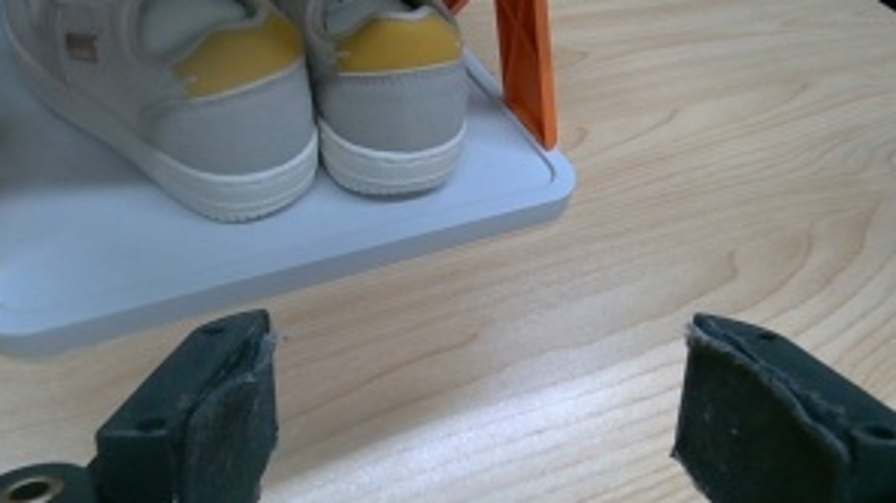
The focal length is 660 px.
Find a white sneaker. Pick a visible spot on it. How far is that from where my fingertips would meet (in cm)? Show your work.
Where the fingertips would meet: at (474, 356), depth ≈ 11.2 cm
White sneaker: at (364, 7), depth ≈ 23.3 cm
Ahead = object depth − fingertip depth = 23.3 − 11.2 = 12.1 cm
Right of the fingertips ≈ -2.7 cm
Down from the fingertips ≈ -11.7 cm
Total distance = √(ahead² + right² + down²) = √(12.1² + (-2.7)² + (-11.7)²) = 17.0 cm
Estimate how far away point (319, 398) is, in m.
0.22
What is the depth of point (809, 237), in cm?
31.6
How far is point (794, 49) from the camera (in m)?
0.44
